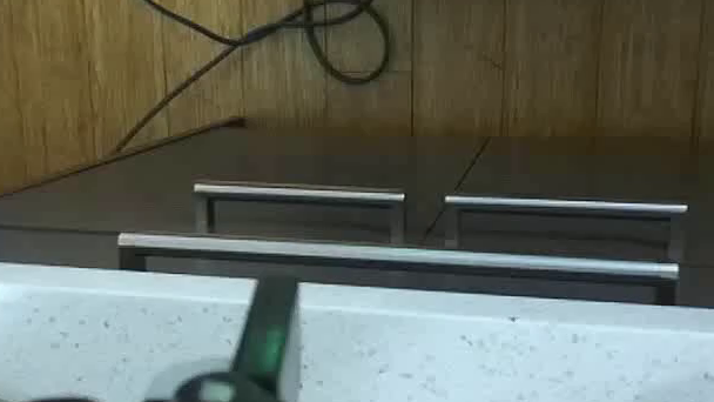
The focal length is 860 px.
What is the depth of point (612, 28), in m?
1.26
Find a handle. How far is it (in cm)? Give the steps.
Position in the image: (327, 254)
Edge pixels: (119, 248), (676, 284)
Apparent span = sqrt((676 - 119)**2 + (284 - 248)**2) = 558 px
Physical span ~ 32.4 cm
Distance from the camera = focal length * physical span / apparent span = 860 * 32.4 / 558 = 49.9 cm
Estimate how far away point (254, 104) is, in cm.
142.1
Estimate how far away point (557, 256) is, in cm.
49.1
